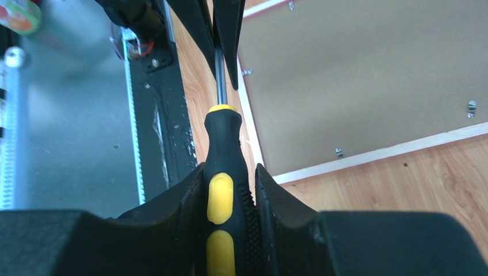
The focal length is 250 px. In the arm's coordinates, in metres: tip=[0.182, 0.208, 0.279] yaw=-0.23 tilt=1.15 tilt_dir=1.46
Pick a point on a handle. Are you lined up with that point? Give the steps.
Handle: at (221, 172)
Going straight down, the gripper lands at: (231, 169)
Gap right in the image: about 0.006 m, after correcting for the viewing angle (in raw pixels, the point is left of the landing spot)
Gap up in the image: about -0.007 m
Image right, in the arm's axes = (cos(yaw), sin(yaw)) = (cos(-0.23), sin(-0.23)) = (0.974, -0.228)
Image up, in the arm's axes = (-sin(yaw), cos(yaw)) = (0.228, 0.974)
Move = gap right * image right + gap up * image up = 0.006 * (0.974, -0.228) + (-0.007) * (0.228, 0.974) = (0.004, -0.008) m
New position = tip + move = (0.182, 0.208) + (0.004, -0.008) = (0.186, 0.200) m
Length of the move = sqrt(0.004^2 + (-0.008)^2) = 0.009 m
Lined up (within 0.02 m)? 0.009 < 0.02, so yes
